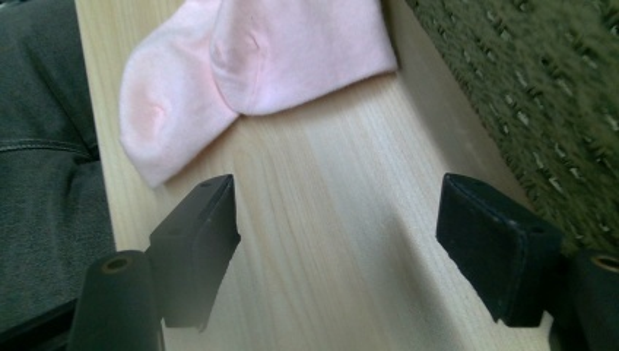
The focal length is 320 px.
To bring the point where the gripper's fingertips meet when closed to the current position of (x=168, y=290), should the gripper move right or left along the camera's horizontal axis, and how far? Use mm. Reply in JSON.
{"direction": "left", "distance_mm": 38}

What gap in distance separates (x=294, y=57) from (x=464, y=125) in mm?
88

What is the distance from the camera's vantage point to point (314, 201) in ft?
0.492

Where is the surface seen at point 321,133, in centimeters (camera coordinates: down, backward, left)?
(-2.1, -15.8, -0.6)

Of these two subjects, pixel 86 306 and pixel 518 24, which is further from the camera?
pixel 518 24

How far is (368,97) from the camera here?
16.0cm

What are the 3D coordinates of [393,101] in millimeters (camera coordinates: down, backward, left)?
(-37, -158, -42)

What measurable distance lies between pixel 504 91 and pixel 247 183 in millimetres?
118

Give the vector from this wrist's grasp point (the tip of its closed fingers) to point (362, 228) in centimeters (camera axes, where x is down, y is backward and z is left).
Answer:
(1.8, -3.1, -1.6)

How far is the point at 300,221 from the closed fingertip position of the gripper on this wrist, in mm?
41

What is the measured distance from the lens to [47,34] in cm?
29.6

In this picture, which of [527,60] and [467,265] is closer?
[467,265]

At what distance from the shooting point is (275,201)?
153 mm

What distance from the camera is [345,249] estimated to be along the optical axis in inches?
5.61

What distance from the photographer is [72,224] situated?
246 mm

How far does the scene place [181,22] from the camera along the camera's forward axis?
183 mm

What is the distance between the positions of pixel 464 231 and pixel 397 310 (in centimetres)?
6.5

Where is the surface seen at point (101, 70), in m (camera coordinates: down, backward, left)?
(-0.062, -0.186, 0.123)

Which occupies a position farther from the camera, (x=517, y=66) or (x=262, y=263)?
(x=262, y=263)

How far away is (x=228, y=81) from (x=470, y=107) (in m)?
0.118

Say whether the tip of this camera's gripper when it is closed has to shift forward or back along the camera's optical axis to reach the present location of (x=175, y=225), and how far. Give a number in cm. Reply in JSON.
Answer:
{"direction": "back", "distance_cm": 4.1}

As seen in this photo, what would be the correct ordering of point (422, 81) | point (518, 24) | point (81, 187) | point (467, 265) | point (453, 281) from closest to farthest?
point (467, 265), point (518, 24), point (453, 281), point (422, 81), point (81, 187)

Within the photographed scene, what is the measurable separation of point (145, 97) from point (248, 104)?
5.6 cm

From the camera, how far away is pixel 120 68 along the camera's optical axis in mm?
185

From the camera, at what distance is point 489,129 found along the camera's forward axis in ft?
0.472

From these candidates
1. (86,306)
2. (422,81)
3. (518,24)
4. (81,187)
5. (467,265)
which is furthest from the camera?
(81,187)

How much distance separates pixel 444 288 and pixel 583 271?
0.078 meters
